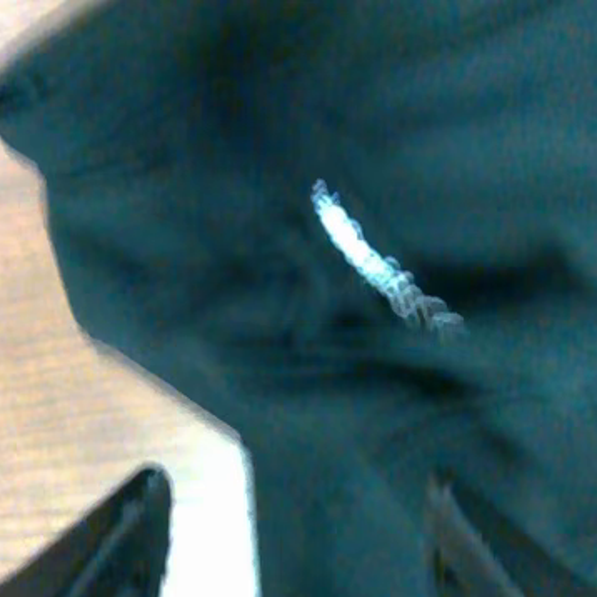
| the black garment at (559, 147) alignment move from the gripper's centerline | 11.3 cm to the right; 3.1 cm up. |
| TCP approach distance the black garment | 15.8 cm. |
